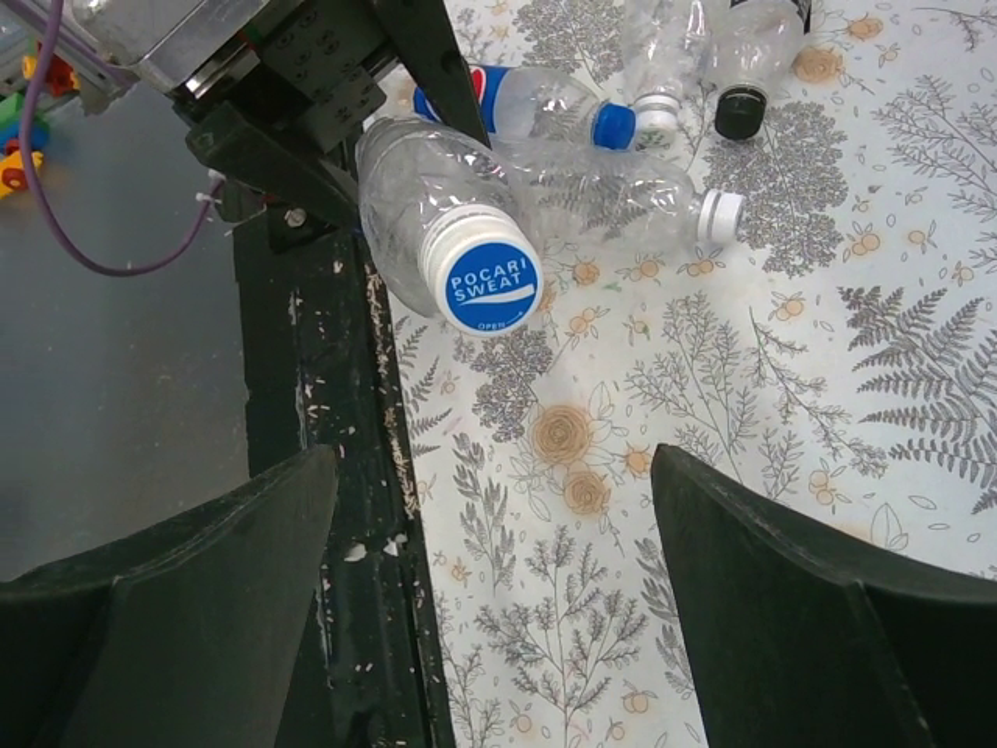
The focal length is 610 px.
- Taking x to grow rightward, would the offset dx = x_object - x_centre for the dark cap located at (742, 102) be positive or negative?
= positive
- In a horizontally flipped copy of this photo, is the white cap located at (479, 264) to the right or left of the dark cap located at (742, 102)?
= right
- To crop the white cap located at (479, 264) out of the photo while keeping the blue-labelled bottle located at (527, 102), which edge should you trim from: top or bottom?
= bottom
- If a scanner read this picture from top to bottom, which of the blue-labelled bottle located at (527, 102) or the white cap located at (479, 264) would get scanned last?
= the white cap
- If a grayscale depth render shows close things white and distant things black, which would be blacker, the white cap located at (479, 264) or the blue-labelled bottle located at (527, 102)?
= the blue-labelled bottle
